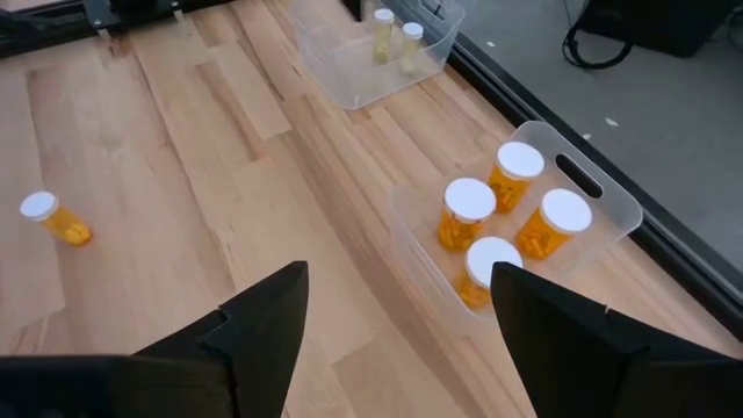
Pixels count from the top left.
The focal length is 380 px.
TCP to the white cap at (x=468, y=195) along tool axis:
9 inches
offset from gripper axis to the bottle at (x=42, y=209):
Left 12 inches and down 2 inches
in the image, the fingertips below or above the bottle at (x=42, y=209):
Below
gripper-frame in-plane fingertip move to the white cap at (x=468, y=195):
Right 3 inches and down 2 inches
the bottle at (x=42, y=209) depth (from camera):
13 inches
